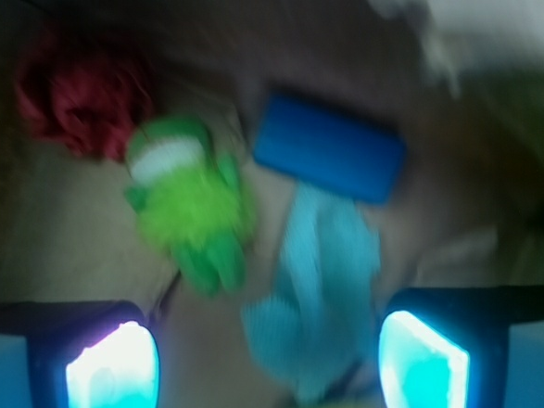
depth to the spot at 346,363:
13.7 centimetres.
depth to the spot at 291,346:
13.6 centimetres.
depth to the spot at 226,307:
14.6 centimetres.
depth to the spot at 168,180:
10.8 centimetres.
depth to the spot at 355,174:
13.1 centimetres.
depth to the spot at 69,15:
11.3 centimetres.
